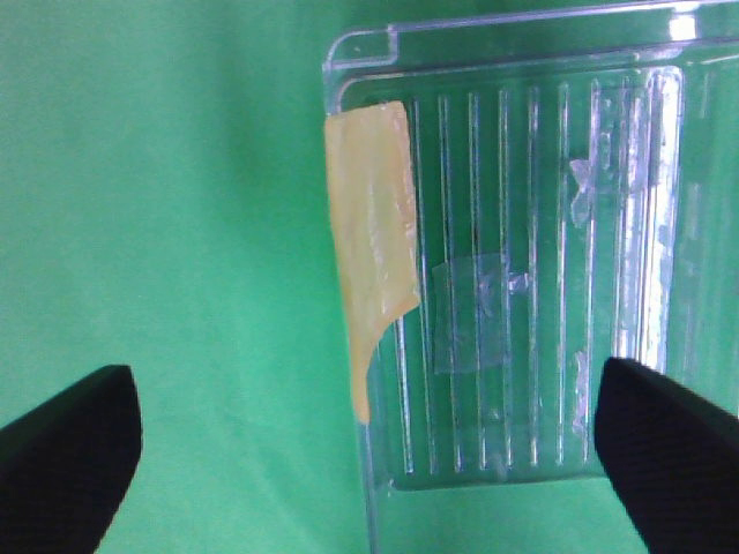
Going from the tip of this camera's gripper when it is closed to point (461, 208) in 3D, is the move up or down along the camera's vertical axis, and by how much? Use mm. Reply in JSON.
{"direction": "up", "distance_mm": 49}

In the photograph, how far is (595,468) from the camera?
9.96 inches

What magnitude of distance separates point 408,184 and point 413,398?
0.093 metres

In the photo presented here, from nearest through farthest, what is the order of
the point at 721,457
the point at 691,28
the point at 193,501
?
the point at 721,457 → the point at 691,28 → the point at 193,501

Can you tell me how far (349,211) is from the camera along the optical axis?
171 mm

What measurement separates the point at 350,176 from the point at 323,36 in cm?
6.5

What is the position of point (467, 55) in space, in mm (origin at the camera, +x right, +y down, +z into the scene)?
(29, -58, 169)

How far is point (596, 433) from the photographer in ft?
0.405

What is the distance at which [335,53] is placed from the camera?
16.8 centimetres

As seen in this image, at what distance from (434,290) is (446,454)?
0.076 meters

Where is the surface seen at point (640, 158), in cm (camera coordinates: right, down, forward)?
(10.3, -3.5, 21.8)

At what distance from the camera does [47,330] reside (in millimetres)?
237

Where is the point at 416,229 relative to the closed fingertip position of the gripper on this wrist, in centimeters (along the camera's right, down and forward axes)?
(1.9, -4.1, 10.3)

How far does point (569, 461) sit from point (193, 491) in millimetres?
167

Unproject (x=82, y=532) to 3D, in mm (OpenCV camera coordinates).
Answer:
(-49, 48, 98)

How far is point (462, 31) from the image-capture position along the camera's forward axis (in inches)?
6.49

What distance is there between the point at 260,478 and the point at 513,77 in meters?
0.199

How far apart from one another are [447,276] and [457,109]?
6.5 centimetres

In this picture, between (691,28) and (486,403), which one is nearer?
(691,28)

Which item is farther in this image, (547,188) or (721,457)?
(547,188)

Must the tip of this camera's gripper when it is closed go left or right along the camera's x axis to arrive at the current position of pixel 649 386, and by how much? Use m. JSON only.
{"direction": "right", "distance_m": 0.051}

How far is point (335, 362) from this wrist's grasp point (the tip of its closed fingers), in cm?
12.2

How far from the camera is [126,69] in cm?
21.0

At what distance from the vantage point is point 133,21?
205 millimetres

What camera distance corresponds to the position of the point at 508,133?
0.215 metres

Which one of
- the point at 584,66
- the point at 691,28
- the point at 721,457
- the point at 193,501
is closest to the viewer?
the point at 721,457

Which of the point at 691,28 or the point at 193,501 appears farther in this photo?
the point at 193,501
